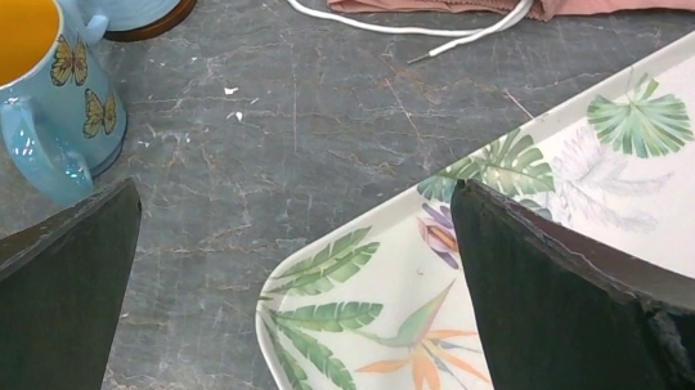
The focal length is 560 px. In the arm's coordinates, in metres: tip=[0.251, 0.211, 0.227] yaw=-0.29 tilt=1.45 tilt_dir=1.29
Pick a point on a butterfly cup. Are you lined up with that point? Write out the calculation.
Butterfly cup: at (8, 61)
Going straight down, the gripper lands at: (328, 348)
Error right in the picture ≈ -0.211 m
Error up in the picture ≈ 0.177 m
Picture right, in the arm's axes = (cos(yaw), sin(yaw)) = (cos(-0.29), sin(-0.29)) = (0.958, -0.286)
Picture up, in the arm's axes = (-sin(yaw), cos(yaw)) = (0.286, 0.958)
Move = error right × picture right + error up × picture up = -0.211 × (0.958, -0.286) + 0.177 × (0.286, 0.958) = (-0.152, 0.230) m
New position = tip + move = (0.251, 0.211) + (-0.152, 0.230) = (0.099, 0.441) m
Distance to move = √((-0.152)² + 0.230²) = 0.276 m
Lined up (within 0.02 m)? 0.276 ≥ 0.02, so no
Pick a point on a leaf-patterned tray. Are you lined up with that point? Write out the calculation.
Leaf-patterned tray: at (678, 164)
Going straight down, the gripper lands at: (328, 348)
Error right in the picture ≈ 0.239 m
Error up in the picture ≈ 0.110 m
Picture right, in the arm's axes = (cos(yaw), sin(yaw)) = (cos(-0.29), sin(-0.29)) = (0.958, -0.286)
Picture up, in the arm's axes = (-sin(yaw), cos(yaw)) = (0.286, 0.958)
Move = error right × picture right + error up × picture up = 0.239 × (0.958, -0.286) + 0.110 × (0.286, 0.958) = (0.260, 0.037) m
New position = tip + move = (0.251, 0.211) + (0.260, 0.037) = (0.511, 0.248) m
Distance to move = √(0.260² + 0.037²) = 0.263 m
Lined up (within 0.02 m)? 0.263 ≥ 0.02, so no
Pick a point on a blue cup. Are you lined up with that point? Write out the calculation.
Blue cup: at (133, 3)
Going straight down, the gripper lands at: (328, 348)
Error right in the picture ≈ -0.144 m
Error up in the picture ≈ 0.250 m
Picture right, in the arm's axes = (cos(yaw), sin(yaw)) = (cos(-0.29), sin(-0.29)) = (0.958, -0.286)
Picture up, in the arm's axes = (-sin(yaw), cos(yaw)) = (0.286, 0.958)
Move = error right × picture right + error up × picture up = -0.144 × (0.958, -0.286) + 0.250 × (0.286, 0.958) = (-0.066, 0.281) m
New position = tip + move = (0.251, 0.211) + (-0.066, 0.281) = (0.185, 0.492) m
Distance to move = √((-0.066)² + 0.281²) = 0.289 m
Lined up (within 0.02 m)? 0.289 ≥ 0.02, so no
